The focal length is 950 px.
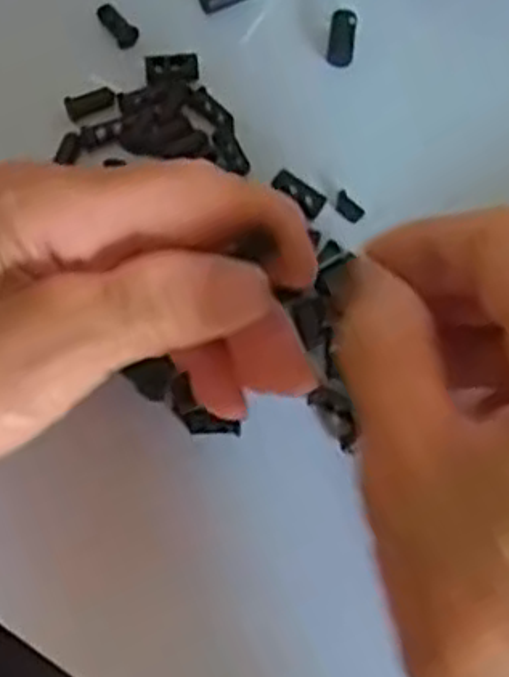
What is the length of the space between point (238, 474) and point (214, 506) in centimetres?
1.2

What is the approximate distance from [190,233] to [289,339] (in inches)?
1.48

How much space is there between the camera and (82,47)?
1.066 feet

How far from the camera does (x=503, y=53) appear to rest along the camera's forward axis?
1.114 ft

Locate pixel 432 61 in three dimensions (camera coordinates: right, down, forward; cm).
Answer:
(6.1, -9.6, 33.5)

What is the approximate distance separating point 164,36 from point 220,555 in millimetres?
174

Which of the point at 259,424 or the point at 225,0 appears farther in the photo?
the point at 225,0

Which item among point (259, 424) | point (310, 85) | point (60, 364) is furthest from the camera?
point (310, 85)

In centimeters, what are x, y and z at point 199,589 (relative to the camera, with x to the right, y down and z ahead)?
(-1.7, 7.8, 29.3)

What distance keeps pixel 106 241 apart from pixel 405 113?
5.89 inches

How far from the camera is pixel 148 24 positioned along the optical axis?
1.069ft

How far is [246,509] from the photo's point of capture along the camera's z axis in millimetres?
295

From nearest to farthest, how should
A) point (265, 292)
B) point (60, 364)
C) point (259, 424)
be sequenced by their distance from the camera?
point (60, 364) → point (265, 292) → point (259, 424)

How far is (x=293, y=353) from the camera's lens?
9.52 inches

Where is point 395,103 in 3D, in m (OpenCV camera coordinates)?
(0.048, -0.080, 0.330)

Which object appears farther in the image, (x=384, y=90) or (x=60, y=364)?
(x=384, y=90)

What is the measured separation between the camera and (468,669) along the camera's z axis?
16.6 centimetres

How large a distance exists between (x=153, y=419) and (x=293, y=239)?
0.084m

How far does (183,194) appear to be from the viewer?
8.74 inches

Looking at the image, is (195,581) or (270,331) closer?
(270,331)

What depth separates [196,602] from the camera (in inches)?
11.54

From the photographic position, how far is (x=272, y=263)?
23.4cm

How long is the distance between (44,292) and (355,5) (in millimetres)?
183
